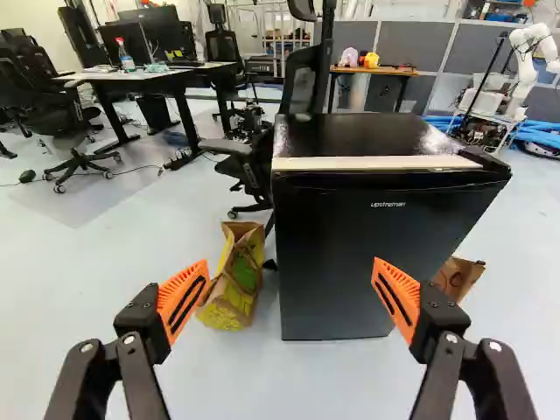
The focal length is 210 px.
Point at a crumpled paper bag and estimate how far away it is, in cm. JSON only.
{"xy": [237, 283], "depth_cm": 90.6}
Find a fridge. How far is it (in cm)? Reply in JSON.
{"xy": [346, 241], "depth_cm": 48.6}
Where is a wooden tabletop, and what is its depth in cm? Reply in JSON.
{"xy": [395, 72], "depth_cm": 224.1}
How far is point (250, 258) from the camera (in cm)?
102.5
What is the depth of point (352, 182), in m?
0.391
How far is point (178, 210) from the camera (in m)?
1.592
